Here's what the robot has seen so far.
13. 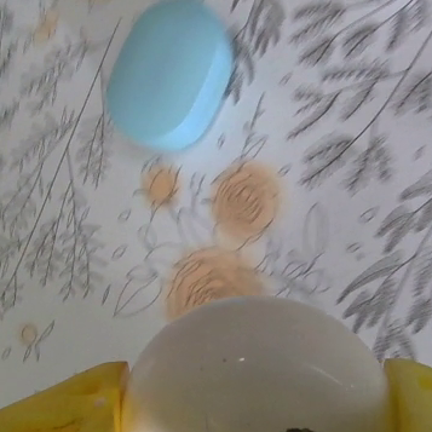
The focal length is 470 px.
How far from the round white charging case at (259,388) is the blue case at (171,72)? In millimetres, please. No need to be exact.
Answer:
about 136 mm
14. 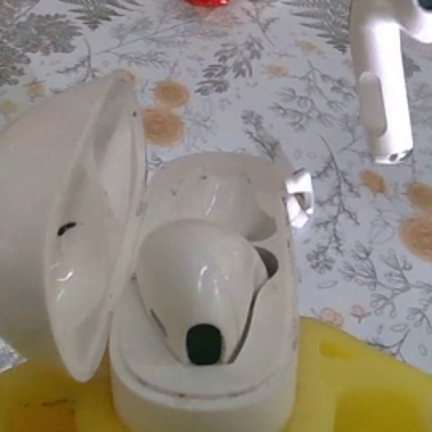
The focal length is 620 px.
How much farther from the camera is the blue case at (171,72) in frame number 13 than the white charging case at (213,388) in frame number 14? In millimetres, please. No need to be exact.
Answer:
118 mm
